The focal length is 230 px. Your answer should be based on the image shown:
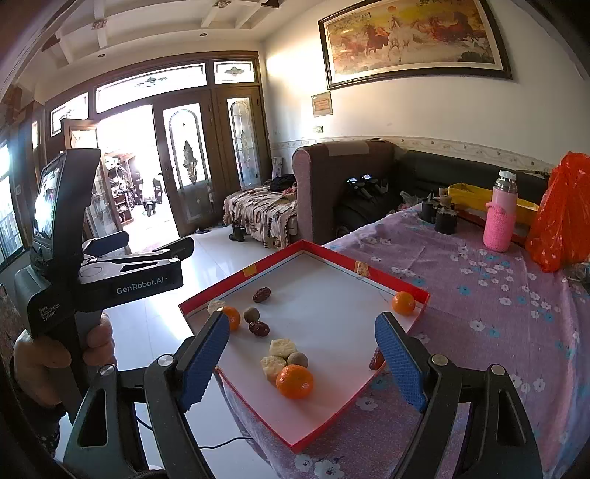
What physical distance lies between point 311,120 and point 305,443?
9.780 feet

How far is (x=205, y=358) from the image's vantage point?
82 millimetres

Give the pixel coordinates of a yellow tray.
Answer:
[475, 193]

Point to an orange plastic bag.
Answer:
(560, 217)

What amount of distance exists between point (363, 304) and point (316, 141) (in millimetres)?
2703

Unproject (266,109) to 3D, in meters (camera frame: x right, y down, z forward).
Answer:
(-0.549, -2.252, 3.014)

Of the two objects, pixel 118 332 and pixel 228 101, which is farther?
pixel 228 101

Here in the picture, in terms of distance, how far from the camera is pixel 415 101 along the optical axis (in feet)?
4.74

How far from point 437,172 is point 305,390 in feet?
5.65

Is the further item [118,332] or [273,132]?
[273,132]

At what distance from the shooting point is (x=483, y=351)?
0.20 meters

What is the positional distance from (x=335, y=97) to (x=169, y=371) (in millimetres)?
2698

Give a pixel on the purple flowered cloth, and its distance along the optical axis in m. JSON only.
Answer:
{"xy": [479, 294], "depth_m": 0.293}

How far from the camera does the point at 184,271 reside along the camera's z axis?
1976 millimetres

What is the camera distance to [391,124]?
1.73 meters

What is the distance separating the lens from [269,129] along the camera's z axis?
318.4cm

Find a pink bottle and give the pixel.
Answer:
(499, 217)

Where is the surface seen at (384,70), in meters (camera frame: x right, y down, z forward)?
(0.766, -1.680, 1.466)

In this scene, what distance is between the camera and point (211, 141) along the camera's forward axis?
269.5cm

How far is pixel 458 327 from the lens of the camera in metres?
0.25

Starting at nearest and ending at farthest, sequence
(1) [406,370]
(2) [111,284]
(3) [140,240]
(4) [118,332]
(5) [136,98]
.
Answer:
(1) [406,370] → (2) [111,284] → (4) [118,332] → (5) [136,98] → (3) [140,240]

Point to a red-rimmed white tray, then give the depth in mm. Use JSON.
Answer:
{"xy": [240, 275], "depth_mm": 366}
